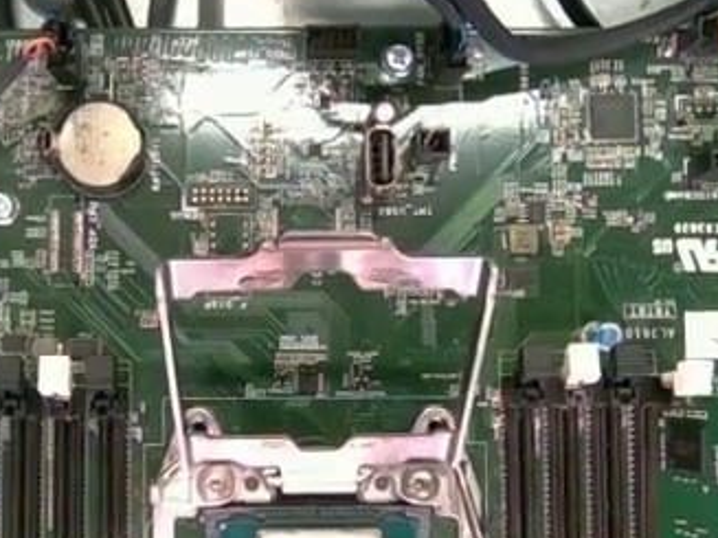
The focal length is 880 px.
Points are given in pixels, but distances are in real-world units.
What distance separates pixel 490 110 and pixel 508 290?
0.144ft

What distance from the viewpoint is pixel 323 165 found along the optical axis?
0.691 ft

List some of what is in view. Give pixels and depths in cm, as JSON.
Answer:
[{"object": "cpu cover", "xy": [328, 264], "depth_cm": 20.4}]

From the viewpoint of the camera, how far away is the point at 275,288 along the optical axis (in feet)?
0.68

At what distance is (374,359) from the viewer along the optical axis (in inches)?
8.09

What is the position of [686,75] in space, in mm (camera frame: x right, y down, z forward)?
(79, -47, 222)

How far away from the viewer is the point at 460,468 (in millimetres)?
200

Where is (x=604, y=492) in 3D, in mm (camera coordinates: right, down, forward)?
(56, 52, 202)

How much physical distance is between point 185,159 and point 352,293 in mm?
51

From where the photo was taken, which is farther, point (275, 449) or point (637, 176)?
point (637, 176)

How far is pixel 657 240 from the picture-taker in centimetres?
21.6

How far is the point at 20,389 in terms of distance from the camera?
183mm

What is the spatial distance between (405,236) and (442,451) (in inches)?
2.00

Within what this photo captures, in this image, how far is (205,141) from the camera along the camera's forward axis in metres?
0.21

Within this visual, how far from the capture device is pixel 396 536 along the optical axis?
19.5 cm

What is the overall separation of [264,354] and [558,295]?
0.07m
